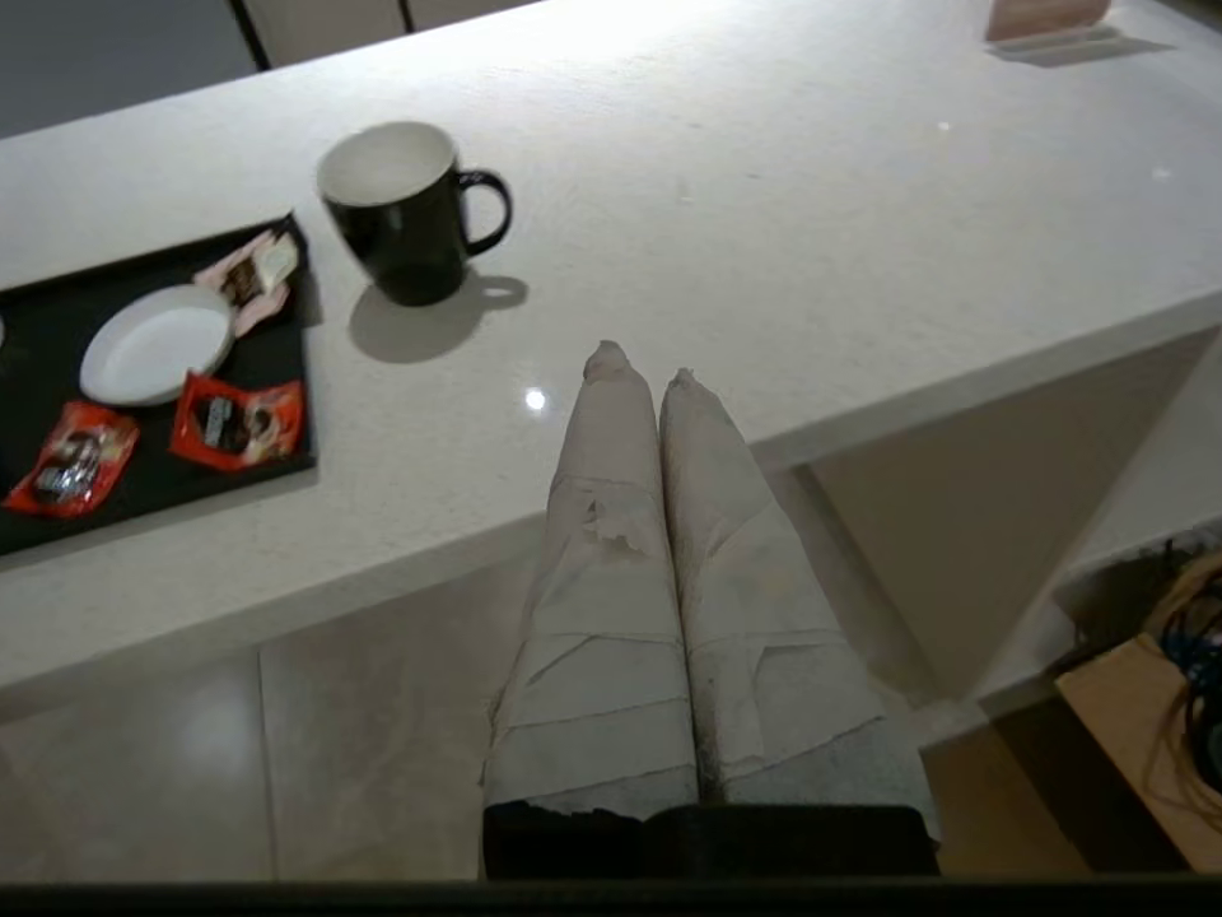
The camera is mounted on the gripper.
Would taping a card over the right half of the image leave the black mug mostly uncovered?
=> Yes
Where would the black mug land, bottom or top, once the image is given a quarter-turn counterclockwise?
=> Bottom
